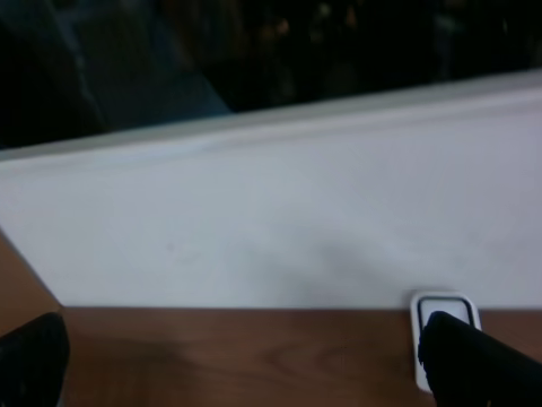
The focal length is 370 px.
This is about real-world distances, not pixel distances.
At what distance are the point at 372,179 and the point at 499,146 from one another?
14.8cm

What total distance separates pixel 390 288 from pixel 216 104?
15.78 inches

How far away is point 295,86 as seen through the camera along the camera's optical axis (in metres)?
0.484

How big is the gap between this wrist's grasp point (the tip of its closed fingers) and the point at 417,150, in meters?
0.429

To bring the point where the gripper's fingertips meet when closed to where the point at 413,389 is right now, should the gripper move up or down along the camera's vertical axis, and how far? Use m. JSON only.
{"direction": "down", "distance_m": 0.235}

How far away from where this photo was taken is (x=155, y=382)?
620 millimetres

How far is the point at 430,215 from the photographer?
0.517m

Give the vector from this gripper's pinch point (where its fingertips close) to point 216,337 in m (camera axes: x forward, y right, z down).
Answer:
(0.577, -0.094, 0.214)

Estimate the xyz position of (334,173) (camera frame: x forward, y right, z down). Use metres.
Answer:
(0.500, 0.084, -0.040)

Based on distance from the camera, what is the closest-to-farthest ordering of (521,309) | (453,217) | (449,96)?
1. (449,96)
2. (453,217)
3. (521,309)

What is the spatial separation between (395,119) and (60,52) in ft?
1.527

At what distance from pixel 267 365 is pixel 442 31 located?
539 millimetres

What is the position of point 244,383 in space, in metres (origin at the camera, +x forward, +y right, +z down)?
(0.594, -0.044, 0.294)

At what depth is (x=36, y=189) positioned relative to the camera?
0.594m

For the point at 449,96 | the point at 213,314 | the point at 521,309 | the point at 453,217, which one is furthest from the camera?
the point at 213,314

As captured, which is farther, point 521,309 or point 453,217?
point 521,309

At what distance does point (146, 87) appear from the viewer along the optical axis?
511 millimetres

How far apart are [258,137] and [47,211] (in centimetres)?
41.6

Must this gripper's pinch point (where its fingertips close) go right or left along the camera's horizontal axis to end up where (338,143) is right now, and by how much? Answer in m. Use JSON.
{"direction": "right", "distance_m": 0.093}

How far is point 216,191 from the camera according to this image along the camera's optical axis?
54.7 cm

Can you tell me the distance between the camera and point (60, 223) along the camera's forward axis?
636 millimetres

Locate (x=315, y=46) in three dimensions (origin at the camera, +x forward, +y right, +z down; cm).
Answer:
(45.5, 5.4, -19.2)

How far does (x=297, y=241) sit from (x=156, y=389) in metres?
0.352

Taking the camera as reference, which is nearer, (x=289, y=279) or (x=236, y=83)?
(x=236, y=83)

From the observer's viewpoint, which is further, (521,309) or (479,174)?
(521,309)

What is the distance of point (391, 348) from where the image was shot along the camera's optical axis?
0.599m

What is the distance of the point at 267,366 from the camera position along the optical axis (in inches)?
24.00
